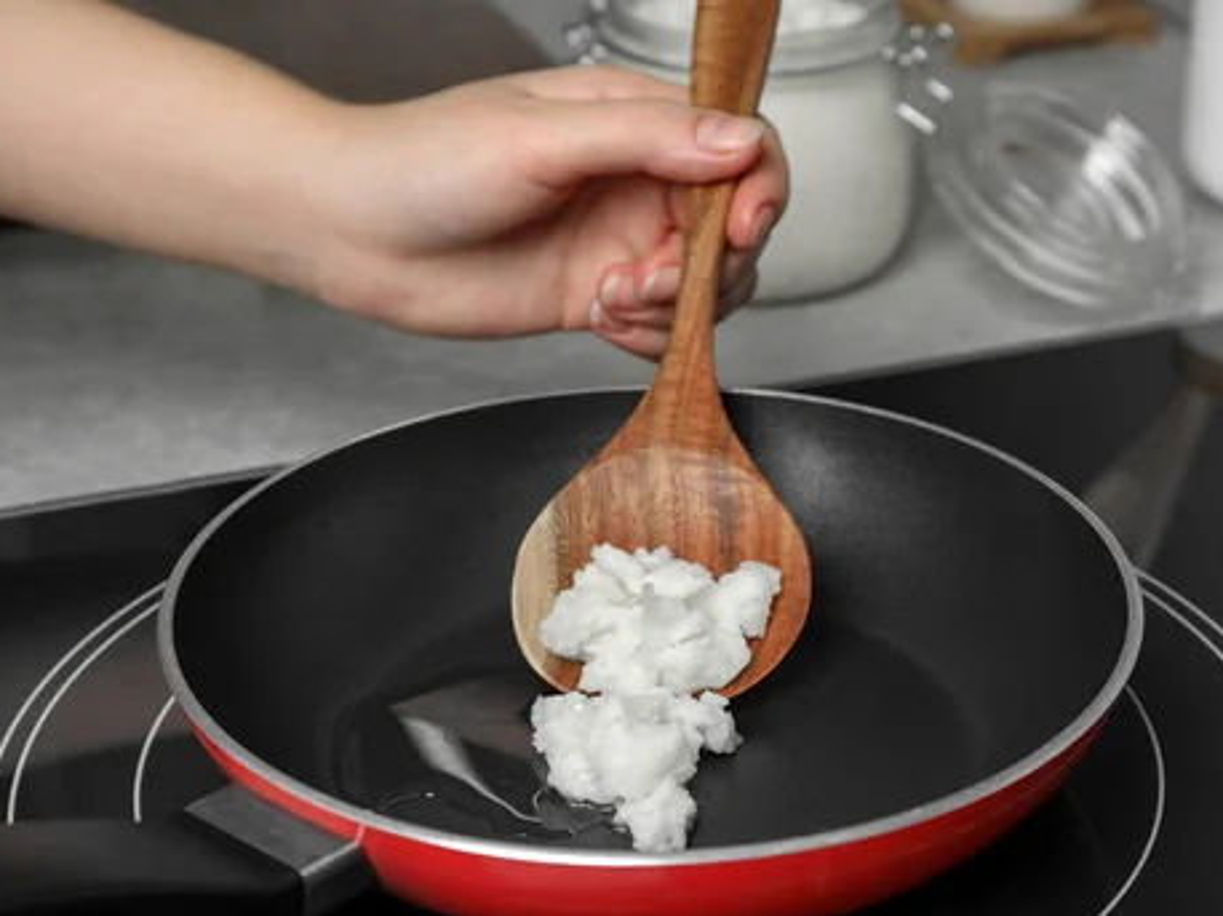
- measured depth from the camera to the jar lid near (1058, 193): 40 in
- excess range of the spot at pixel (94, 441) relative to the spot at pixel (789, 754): 6 in
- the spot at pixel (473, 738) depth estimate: 30 in
